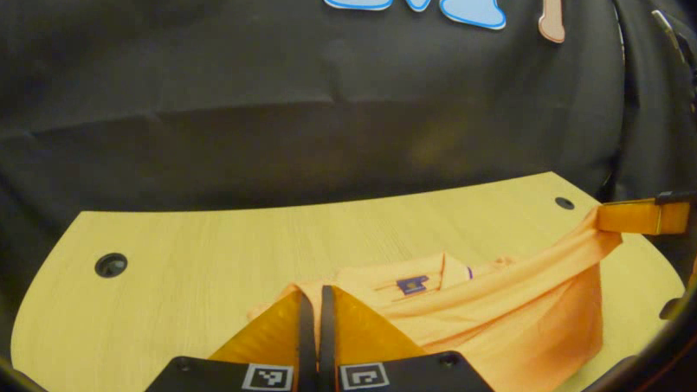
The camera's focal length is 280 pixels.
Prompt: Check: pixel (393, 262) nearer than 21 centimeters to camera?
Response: No.

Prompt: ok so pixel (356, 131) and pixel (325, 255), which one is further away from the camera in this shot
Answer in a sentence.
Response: In terms of distance to the camera, between pixel (356, 131) and pixel (325, 255) the larger belongs to pixel (356, 131).

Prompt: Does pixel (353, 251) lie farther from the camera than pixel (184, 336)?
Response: Yes.

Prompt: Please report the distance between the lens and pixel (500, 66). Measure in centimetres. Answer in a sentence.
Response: The estimated depth of pixel (500, 66) from the camera is 44.6 centimeters.

